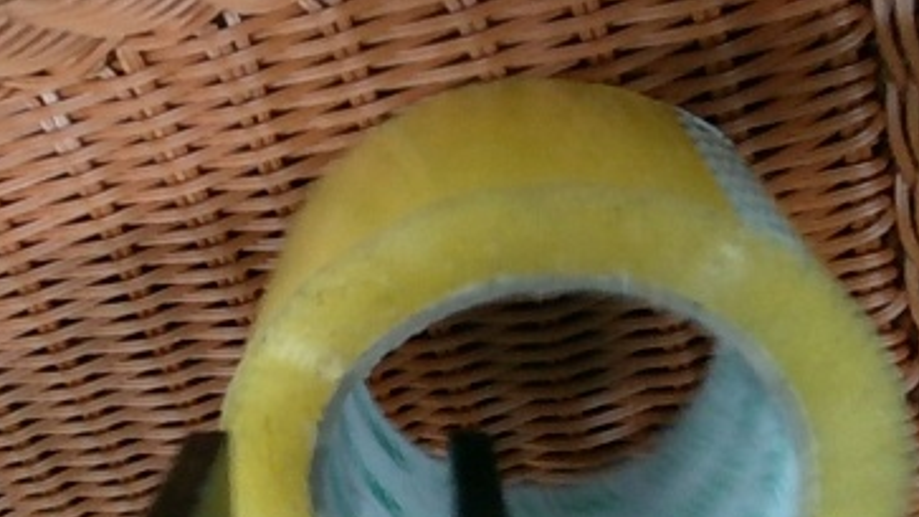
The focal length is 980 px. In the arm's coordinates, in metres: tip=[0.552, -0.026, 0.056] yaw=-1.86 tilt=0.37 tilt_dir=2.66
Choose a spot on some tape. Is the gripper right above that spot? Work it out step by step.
Tape: pixel (510, 193)
Where the gripper would land: (336, 487)
Gap right in the image ≈ 0.028 m
Gap up in the image ≈ 0.053 m
Image right, in the arm's axes = (cos(yaw), sin(yaw)) = (cos(-1.86), sin(-1.86)) = (-0.285, -0.958)
Image up, in the arm's axes = (-sin(yaw), cos(yaw)) = (0.958, -0.285)
Move = gap right × image right + gap up × image up = 0.028 × (-0.285, -0.958) + 0.053 × (0.958, -0.285) = (0.043, -0.042) m
Target = tip + move = (0.552, -0.026) + (0.043, -0.042) = (0.595, -0.068) m
Distance to move = √(0.043² + (-0.042)²) = 0.060 m
Lined up (within 0.02 m)? 0.060 ≥ 0.02, so no
